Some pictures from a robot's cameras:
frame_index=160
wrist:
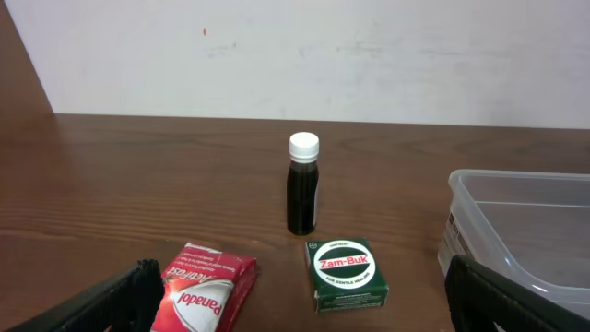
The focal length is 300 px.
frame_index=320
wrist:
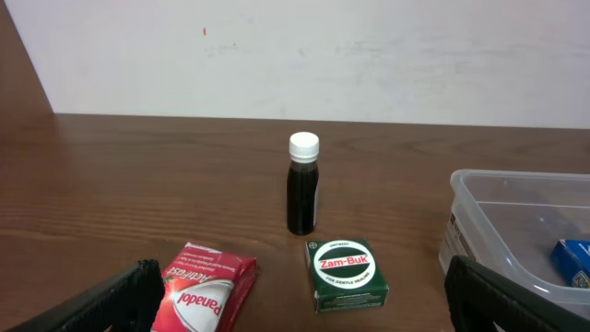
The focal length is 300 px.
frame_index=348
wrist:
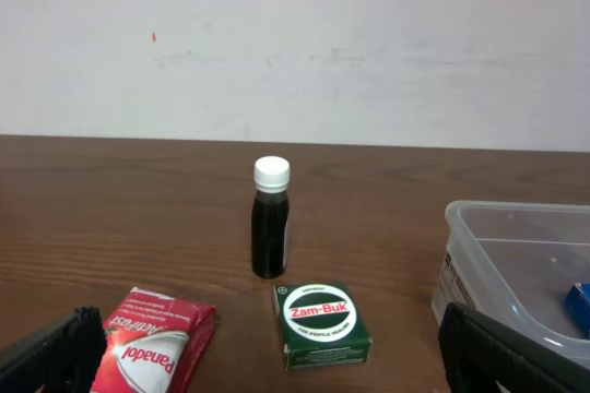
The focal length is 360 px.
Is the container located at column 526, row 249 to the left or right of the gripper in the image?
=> right
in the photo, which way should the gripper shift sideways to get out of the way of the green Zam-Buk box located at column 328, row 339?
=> left
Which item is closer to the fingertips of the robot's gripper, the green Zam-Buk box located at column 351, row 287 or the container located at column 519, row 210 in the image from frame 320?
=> the green Zam-Buk box
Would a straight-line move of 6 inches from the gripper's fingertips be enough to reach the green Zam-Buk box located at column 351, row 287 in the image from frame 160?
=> no
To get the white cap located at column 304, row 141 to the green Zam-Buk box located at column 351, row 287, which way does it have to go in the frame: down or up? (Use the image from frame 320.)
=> down
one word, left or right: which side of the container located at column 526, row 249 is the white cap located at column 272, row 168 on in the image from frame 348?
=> left
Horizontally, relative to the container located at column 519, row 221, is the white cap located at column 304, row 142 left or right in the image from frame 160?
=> left
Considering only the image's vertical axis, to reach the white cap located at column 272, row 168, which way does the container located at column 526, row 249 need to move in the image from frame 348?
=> up
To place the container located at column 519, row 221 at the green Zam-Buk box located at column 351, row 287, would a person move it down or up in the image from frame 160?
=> down
